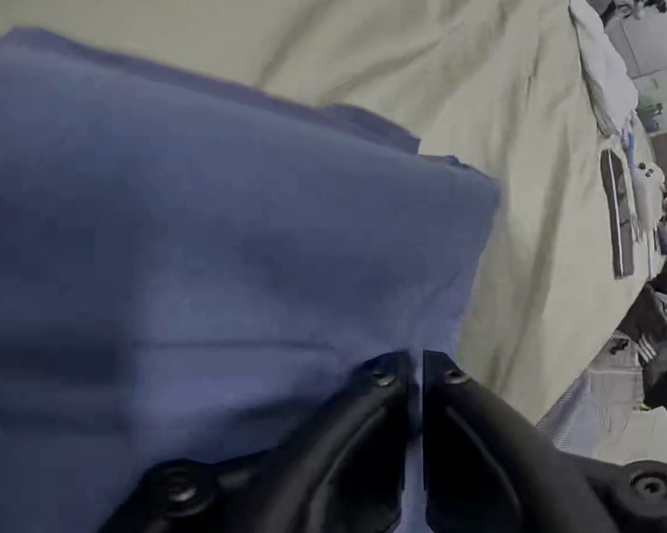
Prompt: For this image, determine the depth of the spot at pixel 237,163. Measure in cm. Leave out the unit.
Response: 9.1

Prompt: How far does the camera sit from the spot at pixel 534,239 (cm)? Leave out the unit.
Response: 18.8

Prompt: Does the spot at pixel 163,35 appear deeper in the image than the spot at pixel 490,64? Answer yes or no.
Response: No

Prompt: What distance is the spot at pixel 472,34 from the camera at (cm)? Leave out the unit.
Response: 16.0

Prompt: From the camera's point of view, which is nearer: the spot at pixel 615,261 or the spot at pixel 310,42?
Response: spot at pixel 310,42

